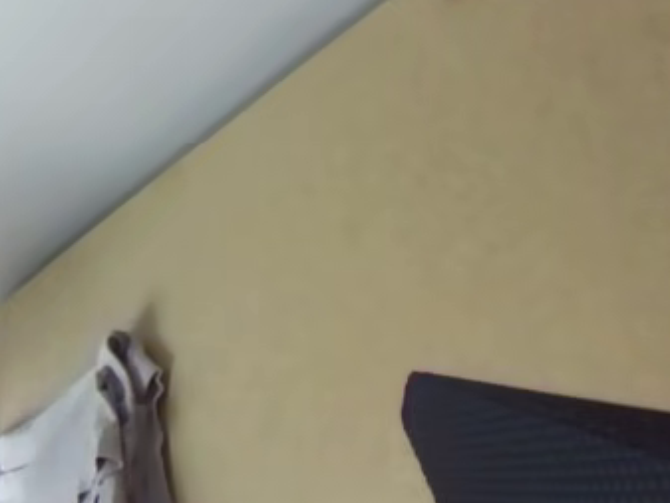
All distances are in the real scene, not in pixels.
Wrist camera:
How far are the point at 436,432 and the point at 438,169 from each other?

Looks like 330 millimeters.

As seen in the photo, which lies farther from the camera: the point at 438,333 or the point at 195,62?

Farther: the point at 195,62

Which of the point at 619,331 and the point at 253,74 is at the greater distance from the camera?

The point at 253,74 is more distant.

